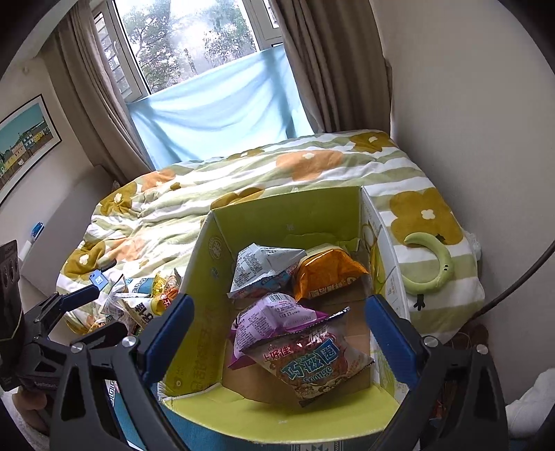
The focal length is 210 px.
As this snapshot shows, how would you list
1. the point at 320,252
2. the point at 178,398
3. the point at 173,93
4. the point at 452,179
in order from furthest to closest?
the point at 173,93
the point at 452,179
the point at 320,252
the point at 178,398

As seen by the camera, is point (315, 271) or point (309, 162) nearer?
point (315, 271)

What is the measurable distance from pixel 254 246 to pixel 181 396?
0.745 ft

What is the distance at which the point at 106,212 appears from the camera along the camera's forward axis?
99.5cm

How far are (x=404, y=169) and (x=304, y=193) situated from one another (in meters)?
0.638

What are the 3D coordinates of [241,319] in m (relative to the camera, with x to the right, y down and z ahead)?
(-0.044, 0.099, 0.238)

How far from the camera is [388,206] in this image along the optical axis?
24.91 inches

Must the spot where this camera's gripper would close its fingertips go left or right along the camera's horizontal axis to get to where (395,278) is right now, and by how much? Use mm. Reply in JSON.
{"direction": "right", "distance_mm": 122}

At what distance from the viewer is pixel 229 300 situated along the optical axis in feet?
1.087

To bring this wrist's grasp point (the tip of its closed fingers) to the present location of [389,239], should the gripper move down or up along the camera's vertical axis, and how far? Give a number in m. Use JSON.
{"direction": "up", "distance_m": 0.033}

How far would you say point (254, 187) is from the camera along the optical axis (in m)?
0.858

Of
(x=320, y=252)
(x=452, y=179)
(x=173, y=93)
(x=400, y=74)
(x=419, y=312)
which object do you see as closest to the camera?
(x=320, y=252)

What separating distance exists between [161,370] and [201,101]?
1532mm

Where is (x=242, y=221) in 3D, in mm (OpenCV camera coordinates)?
(-58, -24, 342)

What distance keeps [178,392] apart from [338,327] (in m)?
0.197

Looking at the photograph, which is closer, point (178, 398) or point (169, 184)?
point (178, 398)

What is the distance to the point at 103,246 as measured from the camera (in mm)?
845

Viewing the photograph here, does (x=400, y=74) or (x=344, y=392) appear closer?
(x=344, y=392)

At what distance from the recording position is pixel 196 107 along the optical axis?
118.3 centimetres

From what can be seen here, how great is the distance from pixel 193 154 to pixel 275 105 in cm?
69.6

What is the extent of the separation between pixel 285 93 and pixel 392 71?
2.310 ft

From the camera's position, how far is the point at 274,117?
1279 millimetres

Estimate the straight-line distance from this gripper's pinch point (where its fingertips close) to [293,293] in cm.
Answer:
16.4

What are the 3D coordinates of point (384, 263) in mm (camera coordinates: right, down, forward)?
(124, 31, 226)

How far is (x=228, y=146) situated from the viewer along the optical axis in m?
1.395

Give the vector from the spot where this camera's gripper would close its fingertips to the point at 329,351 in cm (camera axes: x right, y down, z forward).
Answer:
(4.8, 7.5, 5.1)

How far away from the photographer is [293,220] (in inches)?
13.52
